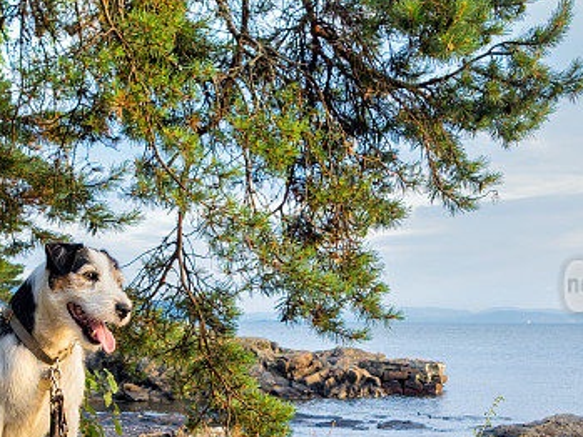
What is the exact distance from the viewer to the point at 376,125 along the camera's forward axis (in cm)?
992

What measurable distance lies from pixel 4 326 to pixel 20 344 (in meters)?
0.21

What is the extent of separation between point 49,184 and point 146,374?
93.4 inches

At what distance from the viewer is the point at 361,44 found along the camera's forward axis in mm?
9455

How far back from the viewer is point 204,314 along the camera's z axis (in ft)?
26.0

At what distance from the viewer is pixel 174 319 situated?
25.8 feet

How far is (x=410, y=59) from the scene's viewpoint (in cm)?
913

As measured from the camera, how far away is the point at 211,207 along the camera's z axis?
708 cm

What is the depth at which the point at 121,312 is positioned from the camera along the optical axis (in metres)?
3.91

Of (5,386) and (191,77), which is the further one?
(191,77)

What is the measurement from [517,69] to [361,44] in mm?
1835

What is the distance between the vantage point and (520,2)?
29.5 ft

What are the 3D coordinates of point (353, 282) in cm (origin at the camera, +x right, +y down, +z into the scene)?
(65, 69, 804)

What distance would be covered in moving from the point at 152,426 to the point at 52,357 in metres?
24.2

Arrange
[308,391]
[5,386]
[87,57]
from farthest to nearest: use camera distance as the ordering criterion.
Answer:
[308,391], [87,57], [5,386]

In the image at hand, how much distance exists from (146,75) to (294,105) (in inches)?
80.6

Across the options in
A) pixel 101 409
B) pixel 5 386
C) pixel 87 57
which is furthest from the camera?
pixel 101 409

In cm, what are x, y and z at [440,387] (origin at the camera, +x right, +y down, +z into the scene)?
(974, 1117, 4959)

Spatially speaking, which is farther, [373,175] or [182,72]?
[373,175]

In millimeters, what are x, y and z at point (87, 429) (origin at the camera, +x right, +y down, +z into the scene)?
(-1572, 1629, 5705)

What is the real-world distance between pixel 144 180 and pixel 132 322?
5.25 ft

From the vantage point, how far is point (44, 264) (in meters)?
4.27

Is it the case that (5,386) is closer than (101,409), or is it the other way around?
(5,386)
